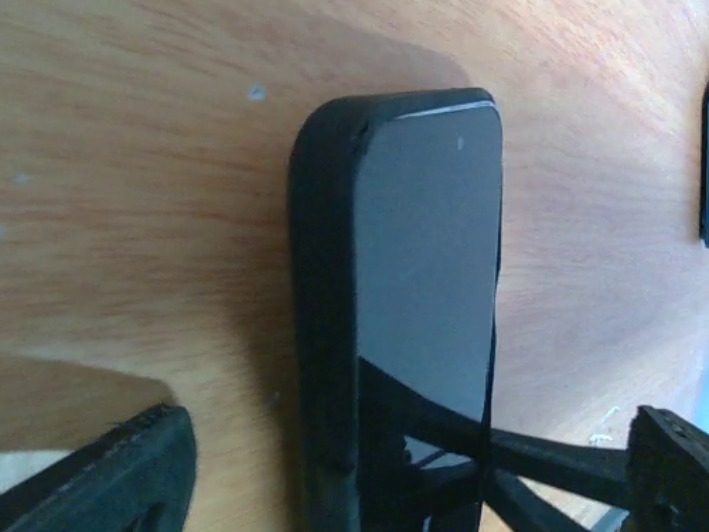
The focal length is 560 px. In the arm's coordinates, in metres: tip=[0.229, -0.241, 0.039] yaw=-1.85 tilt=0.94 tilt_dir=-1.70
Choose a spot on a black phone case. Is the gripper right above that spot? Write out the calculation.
Black phone case: at (323, 317)
Spot straight below the gripper: (345, 406)
Offset right in the image ≈ 0.000 m
Offset up in the image ≈ 0.018 m
Image right, in the arm's axes = (cos(yaw), sin(yaw)) = (cos(-1.85), sin(-1.85)) = (-0.276, -0.961)
Image up, in the arm's axes = (-sin(yaw), cos(yaw)) = (0.961, -0.276)
Move = offset right × image right + offset up × image up = 0.000 × (-0.276, -0.961) + 0.018 × (0.961, -0.276) = (0.017, -0.005) m
Goal = tip + move = (0.229, -0.241) + (0.017, -0.005) = (0.246, -0.246) m
Distance to move = √(0.017² + (-0.005)²) = 0.018 m
Lined up (within 0.02 m)? 0.018 < 0.02, so yes
